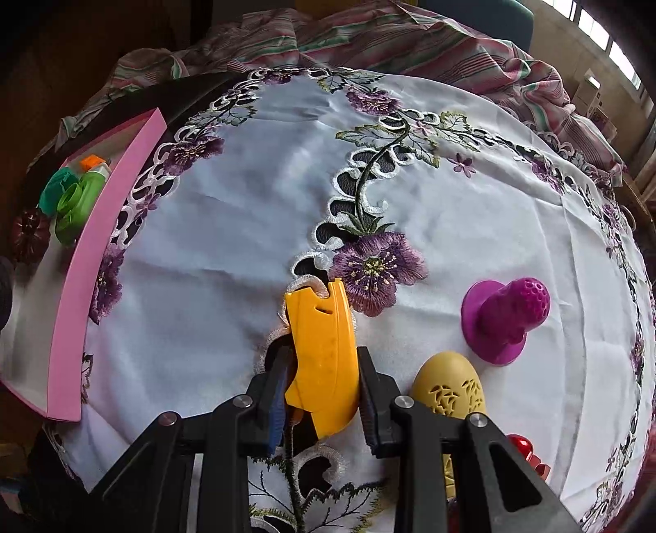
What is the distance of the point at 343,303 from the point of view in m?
0.112

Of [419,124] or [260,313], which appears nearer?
[260,313]

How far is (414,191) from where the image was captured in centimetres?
17.3

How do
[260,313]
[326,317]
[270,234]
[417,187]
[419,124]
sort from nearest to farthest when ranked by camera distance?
[326,317] → [260,313] → [270,234] → [417,187] → [419,124]

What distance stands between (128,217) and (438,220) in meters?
0.242

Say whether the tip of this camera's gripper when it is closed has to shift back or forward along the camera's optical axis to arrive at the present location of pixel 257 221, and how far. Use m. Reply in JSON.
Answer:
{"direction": "forward", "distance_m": 0.027}

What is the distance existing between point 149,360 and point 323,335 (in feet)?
0.340

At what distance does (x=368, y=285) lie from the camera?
0.141 meters

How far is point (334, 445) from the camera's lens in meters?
0.106

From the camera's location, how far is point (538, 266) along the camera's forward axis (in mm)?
151

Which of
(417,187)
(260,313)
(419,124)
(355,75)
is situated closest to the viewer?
(260,313)

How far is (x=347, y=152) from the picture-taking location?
187 mm

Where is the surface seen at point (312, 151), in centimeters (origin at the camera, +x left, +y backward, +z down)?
(0.8, -18.5, -11.1)

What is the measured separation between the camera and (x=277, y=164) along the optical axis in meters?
0.178

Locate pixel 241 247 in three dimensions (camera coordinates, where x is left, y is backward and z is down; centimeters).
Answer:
(5.0, -14.8, -2.4)

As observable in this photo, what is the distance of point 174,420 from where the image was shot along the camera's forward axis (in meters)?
0.064

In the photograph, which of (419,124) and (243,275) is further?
(419,124)

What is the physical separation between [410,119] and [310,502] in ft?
1.073

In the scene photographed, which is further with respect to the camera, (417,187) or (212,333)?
(417,187)

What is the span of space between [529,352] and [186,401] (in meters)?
0.215

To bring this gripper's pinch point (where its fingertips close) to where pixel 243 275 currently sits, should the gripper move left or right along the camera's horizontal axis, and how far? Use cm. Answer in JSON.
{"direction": "left", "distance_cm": 4.7}

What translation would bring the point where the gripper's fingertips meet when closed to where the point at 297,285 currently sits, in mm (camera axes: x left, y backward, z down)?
(15, -7, -37)

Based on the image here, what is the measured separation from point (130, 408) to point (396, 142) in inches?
11.26

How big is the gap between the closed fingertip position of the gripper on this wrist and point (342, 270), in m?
0.049

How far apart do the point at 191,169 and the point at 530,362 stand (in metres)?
0.299

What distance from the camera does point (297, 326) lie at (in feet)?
0.356

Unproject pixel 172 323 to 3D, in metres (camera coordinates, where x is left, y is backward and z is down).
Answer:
(0.087, -0.127, 0.022)
